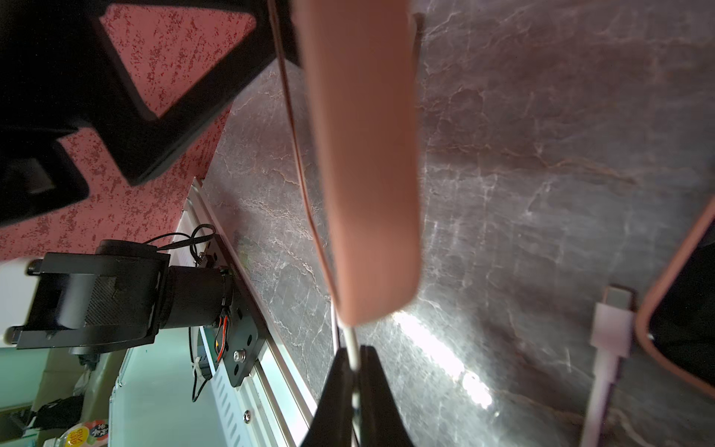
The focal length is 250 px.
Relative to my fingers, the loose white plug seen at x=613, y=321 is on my right.
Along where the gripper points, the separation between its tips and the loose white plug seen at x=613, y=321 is 0.9 cm.
